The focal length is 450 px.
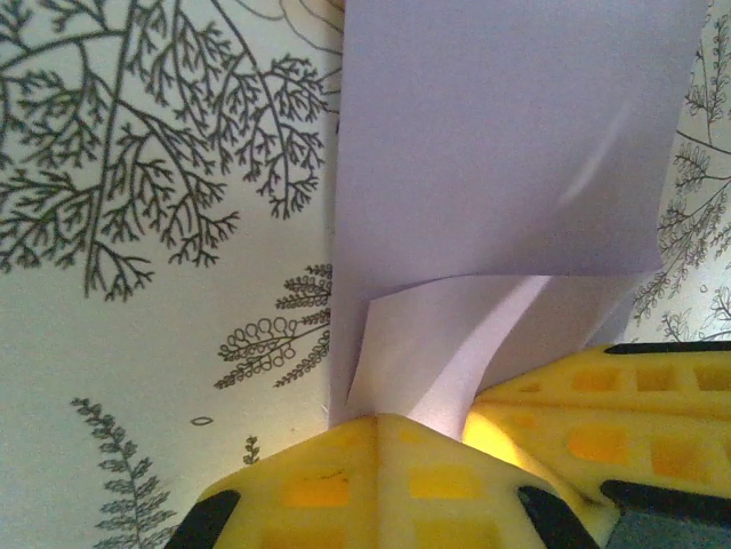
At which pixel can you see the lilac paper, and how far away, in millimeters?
[503,137], 87 millimeters

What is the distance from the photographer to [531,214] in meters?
0.10

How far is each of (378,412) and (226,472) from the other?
1.23 inches

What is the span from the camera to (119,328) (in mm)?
63

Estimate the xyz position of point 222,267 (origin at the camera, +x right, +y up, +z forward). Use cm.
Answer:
(-2.2, 0.1, 6.7)

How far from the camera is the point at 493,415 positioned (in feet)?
0.32

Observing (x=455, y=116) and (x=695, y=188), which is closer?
(x=455, y=116)

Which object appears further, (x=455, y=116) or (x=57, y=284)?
(x=455, y=116)

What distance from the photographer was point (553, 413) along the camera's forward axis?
0.302 ft

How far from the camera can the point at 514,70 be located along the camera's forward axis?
8.3 centimetres

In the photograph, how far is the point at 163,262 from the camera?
63 millimetres

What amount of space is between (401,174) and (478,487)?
0.05m

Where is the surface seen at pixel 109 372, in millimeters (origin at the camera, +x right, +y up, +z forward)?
(-38, -14, 64)

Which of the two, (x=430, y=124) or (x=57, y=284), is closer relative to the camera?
(x=57, y=284)

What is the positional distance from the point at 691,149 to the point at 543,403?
8.4 centimetres

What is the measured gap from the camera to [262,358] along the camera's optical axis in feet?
0.25

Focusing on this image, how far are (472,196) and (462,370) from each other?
3.9cm

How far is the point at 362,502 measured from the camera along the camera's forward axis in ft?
0.20
